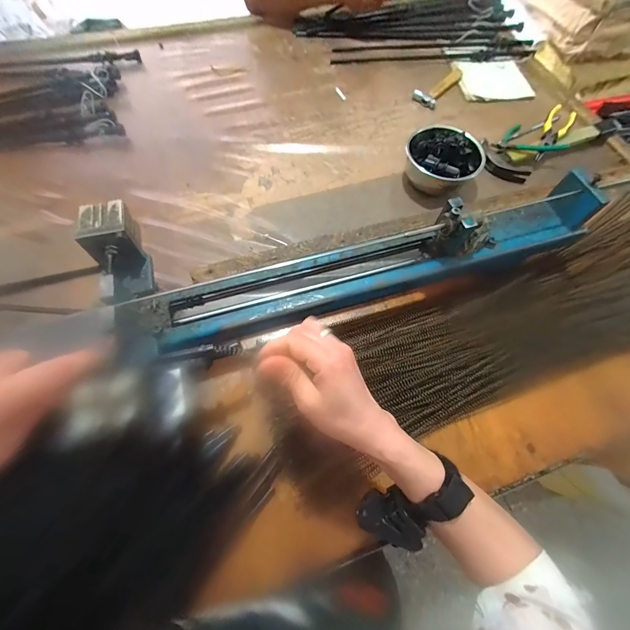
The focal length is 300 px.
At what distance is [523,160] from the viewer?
25.19 inches

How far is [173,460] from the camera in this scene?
356 millimetres

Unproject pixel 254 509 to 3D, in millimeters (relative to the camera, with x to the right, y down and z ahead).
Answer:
(-74, 238, 374)

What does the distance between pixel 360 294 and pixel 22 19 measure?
1.998 meters

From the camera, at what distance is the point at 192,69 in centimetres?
72.7

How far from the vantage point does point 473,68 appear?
80.0cm

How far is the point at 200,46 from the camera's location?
717mm

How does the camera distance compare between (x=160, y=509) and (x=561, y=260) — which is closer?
(x=160, y=509)

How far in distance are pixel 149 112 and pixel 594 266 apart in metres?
0.992

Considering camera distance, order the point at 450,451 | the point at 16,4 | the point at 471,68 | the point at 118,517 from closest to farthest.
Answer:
the point at 118,517, the point at 450,451, the point at 471,68, the point at 16,4

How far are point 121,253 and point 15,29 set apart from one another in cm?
173.6

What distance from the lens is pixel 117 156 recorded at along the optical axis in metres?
0.714

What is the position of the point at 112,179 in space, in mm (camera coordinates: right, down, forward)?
(-484, -325, 730)

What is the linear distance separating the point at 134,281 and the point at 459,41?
1.066 m

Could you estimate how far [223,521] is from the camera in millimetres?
361

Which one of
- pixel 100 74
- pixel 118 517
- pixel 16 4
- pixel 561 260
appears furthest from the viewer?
pixel 16 4

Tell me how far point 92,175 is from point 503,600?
3.221 ft

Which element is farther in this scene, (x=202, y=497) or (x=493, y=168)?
(x=493, y=168)

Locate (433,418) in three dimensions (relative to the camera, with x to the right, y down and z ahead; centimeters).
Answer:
(16.4, 14.4, 42.2)

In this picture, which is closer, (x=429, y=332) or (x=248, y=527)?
(x=248, y=527)

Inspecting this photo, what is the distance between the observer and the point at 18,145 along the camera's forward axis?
0.679 meters

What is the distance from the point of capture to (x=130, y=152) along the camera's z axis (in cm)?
73.1

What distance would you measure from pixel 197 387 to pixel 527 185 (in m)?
0.734
